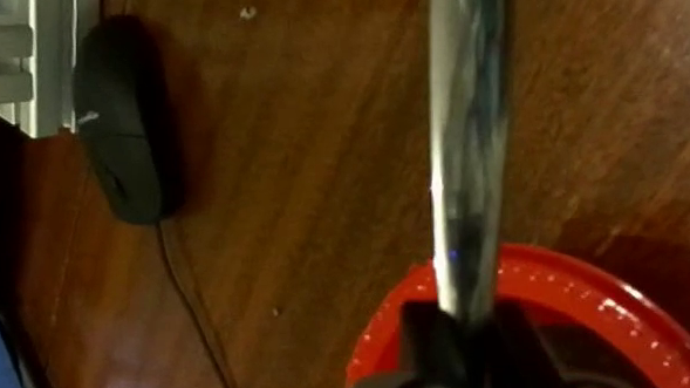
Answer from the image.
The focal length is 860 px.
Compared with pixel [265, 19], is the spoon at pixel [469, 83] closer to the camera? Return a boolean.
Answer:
True
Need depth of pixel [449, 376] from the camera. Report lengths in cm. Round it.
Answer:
Around 13 cm
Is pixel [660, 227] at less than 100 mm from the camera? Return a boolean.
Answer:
False
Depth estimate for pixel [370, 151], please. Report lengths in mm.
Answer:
Around 338 mm
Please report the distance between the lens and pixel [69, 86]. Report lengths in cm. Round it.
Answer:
Around 46 cm
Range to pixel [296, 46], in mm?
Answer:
Around 360 mm
